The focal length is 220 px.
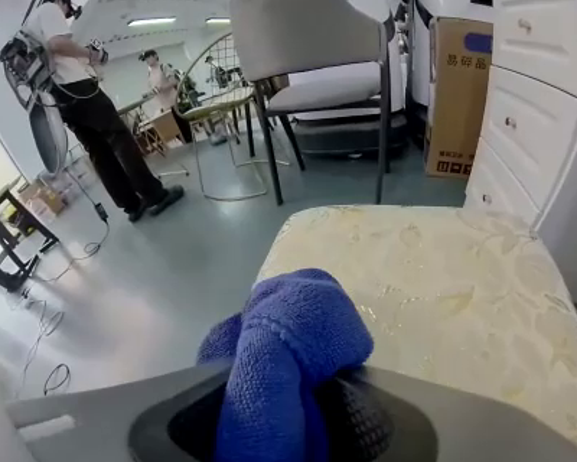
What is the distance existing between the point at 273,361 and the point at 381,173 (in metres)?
0.809

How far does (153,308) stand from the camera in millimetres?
741

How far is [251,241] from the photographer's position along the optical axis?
88.2 cm

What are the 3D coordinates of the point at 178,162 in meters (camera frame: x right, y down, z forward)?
(-1.143, -0.728, 2.100)

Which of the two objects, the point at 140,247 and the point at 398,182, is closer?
the point at 398,182

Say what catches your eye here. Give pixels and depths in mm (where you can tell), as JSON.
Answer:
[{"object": "seat", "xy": [465, 283], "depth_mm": 114}, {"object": "blue cloth", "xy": [282, 363], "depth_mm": 68}, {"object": "grey chair", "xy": [306, 33]}]

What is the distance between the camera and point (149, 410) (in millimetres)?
47

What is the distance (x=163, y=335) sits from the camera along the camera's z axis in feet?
2.111

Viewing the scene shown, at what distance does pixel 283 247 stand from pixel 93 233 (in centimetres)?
205.1

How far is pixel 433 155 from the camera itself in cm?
88.2

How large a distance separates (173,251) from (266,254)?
49.0 centimetres

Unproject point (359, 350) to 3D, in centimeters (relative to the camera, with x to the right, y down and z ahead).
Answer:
(3.0, 4.8, 8.0)

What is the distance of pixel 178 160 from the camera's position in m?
2.146

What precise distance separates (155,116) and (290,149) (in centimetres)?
240.0

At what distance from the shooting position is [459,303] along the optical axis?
0.106 meters

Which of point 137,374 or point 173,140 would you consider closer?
point 137,374

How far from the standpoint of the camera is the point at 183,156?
2192 mm

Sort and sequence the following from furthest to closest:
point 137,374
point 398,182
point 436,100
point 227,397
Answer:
1. point 398,182
2. point 436,100
3. point 137,374
4. point 227,397
